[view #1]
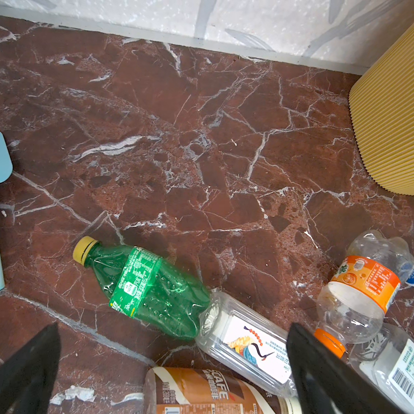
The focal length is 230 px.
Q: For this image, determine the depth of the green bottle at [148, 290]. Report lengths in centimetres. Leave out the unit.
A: 25.1
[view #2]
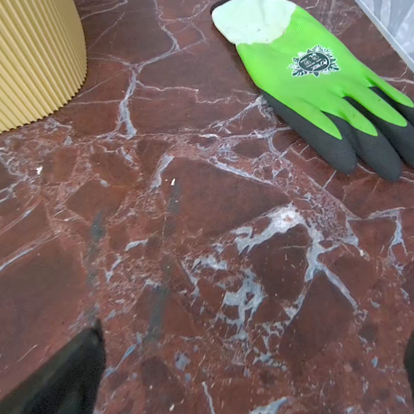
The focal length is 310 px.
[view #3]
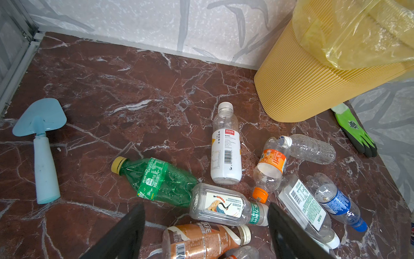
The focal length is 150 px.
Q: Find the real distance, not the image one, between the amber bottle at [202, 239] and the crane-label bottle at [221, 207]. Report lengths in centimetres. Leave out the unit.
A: 5.7
